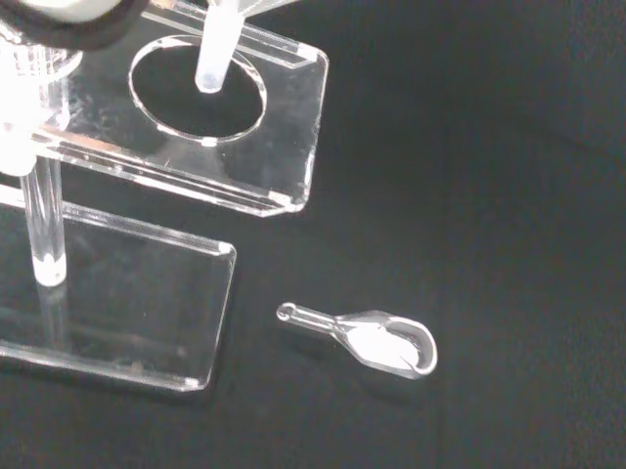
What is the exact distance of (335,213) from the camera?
432 mm

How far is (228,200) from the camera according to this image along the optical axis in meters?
0.193

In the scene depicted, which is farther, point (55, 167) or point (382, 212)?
point (382, 212)

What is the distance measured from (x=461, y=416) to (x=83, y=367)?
0.231 m

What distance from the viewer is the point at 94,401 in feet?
1.050

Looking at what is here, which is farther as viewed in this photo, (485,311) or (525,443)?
(485,311)

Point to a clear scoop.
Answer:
(380, 342)

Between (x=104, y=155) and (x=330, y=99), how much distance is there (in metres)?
0.326

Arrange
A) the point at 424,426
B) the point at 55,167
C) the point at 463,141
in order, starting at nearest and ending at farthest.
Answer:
the point at 55,167
the point at 424,426
the point at 463,141

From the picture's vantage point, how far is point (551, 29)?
2.109ft

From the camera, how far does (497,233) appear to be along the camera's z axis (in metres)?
0.475

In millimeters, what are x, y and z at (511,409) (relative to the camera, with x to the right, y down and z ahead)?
(130, 116, 401)

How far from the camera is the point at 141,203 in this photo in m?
0.386

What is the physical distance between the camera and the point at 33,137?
0.594 feet

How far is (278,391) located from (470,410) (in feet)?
0.426

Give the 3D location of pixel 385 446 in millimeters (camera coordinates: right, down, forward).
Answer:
(42, 127, 360)

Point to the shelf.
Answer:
(279,147)

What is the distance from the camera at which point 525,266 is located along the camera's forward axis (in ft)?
1.533

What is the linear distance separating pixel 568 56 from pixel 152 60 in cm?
55.2
